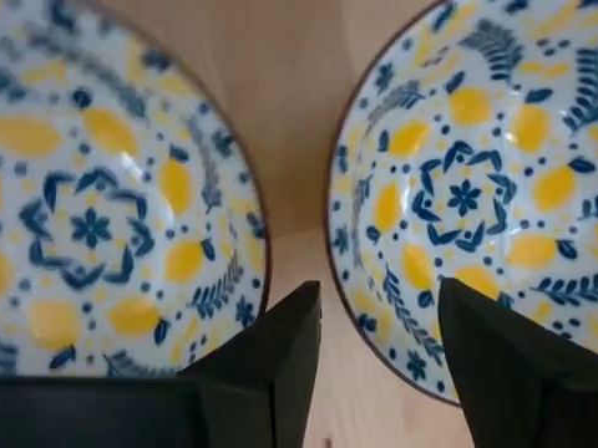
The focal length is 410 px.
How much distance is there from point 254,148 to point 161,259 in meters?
0.051

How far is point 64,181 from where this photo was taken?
13.9 centimetres

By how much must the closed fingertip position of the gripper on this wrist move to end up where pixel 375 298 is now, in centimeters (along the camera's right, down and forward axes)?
(0.1, 0.3, 0.7)

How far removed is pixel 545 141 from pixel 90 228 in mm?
165

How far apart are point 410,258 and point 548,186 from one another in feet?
0.200

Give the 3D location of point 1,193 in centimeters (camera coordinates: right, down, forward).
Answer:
(-9.5, -1.0, 13.7)

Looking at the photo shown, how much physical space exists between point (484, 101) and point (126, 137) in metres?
0.122

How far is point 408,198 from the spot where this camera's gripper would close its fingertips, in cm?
5.1

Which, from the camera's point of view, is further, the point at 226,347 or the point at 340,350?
the point at 340,350

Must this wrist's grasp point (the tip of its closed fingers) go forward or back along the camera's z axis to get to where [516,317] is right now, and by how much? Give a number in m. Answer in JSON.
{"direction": "back", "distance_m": 0.032}

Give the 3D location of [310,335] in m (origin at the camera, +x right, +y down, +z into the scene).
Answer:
(0.003, 0.024, 0.085)

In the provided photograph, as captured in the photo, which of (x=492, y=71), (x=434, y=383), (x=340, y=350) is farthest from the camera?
(x=340, y=350)

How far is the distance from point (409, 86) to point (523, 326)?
0.257ft

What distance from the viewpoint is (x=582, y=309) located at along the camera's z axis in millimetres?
130

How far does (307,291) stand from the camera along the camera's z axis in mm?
95

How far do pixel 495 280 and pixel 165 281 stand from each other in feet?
0.400

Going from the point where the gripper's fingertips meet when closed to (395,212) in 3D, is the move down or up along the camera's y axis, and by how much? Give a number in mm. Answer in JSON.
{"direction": "up", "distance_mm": 23}

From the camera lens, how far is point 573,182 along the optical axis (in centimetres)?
14.0

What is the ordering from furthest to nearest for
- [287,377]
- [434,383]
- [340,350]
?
[340,350] → [434,383] → [287,377]

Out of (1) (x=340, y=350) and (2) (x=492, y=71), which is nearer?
(2) (x=492, y=71)

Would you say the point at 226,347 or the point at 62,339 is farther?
the point at 62,339

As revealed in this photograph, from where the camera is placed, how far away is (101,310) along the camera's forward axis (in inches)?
5.64

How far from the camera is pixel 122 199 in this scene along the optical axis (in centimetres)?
14.1

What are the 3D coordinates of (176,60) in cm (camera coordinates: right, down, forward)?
(-4.1, -5.5, 13.8)

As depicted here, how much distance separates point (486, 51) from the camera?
11.9 cm

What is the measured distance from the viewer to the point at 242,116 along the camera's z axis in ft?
0.483

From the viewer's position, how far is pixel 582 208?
0.140 metres
